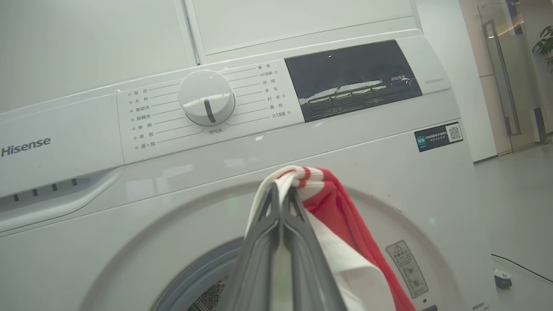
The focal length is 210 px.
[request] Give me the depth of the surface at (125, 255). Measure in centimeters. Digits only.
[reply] 20.1
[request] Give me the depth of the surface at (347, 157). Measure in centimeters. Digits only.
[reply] 22.4
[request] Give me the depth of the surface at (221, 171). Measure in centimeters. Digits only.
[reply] 20.9
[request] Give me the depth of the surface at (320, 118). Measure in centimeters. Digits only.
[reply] 22.6
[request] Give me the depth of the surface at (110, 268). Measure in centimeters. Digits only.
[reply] 19.9
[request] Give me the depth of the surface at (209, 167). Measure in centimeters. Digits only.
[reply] 20.9
